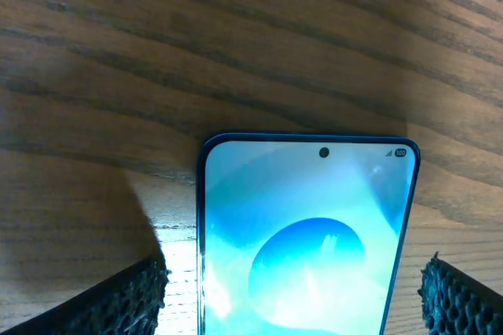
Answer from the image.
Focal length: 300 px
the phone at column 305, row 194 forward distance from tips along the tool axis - 1.2 cm.
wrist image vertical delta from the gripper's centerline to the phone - Up: 2.2 cm.
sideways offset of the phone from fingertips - Right: 0.4 cm.
